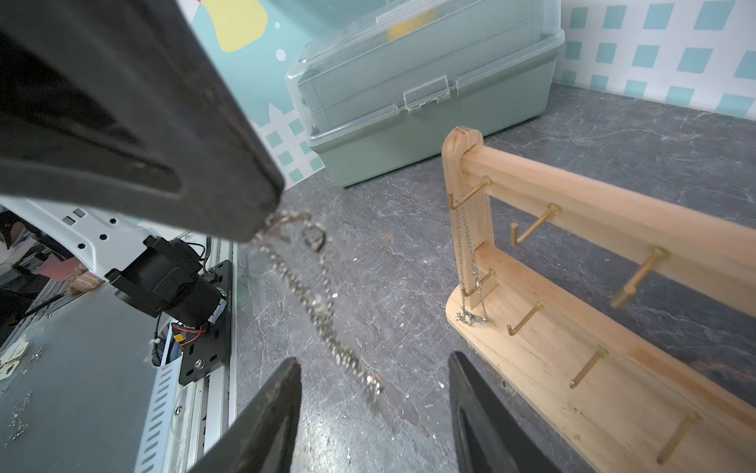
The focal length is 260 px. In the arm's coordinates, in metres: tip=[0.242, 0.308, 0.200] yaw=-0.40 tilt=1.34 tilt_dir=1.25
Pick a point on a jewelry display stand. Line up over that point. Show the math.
Jewelry display stand: at (636, 411)
Going straight down, the gripper lands: below the image
Error right in the image ≈ 0.145 m
Error up in the image ≈ 0.027 m
Image right, in the arm's axes = (cos(yaw), sin(yaw)) = (cos(-0.40), sin(-0.40)) = (0.921, -0.389)
Image up, in the arm's axes = (-sin(yaw), cos(yaw)) = (0.389, 0.921)
Move = error right · image right + error up · image up = 0.145 · (0.921, -0.389) + 0.027 · (0.389, 0.921) = (0.144, -0.032) m
New position = tip + move = (0.242, 0.308) + (0.144, -0.032) = (0.386, 0.276) m
Distance to move = √(0.144² + (-0.032)²) = 0.148 m
Lined up to begin with (within 0.02 m)? 0.148 ≥ 0.02, so no
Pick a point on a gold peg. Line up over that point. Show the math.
Gold peg: at (660, 253)
Going straight down, the gripper lands: below the image
Error right in the image ≈ 0.115 m
Error up in the image ≈ 0.033 m
Image right, in the arm's axes = (cos(yaw), sin(yaw)) = (cos(-0.40), sin(-0.40)) = (0.921, -0.389)
Image up, in the arm's axes = (-sin(yaw), cos(yaw)) = (0.389, 0.921)
Move = error right · image right + error up · image up = 0.115 · (0.921, -0.389) + 0.033 · (0.389, 0.921) = (0.119, -0.014) m
New position = tip + move = (0.242, 0.308) + (0.119, -0.014) = (0.361, 0.294) m
Distance to move = √(0.119² + (-0.014)²) = 0.120 m
Lined up to begin with (within 0.02 m)? 0.120 ≥ 0.02, so no
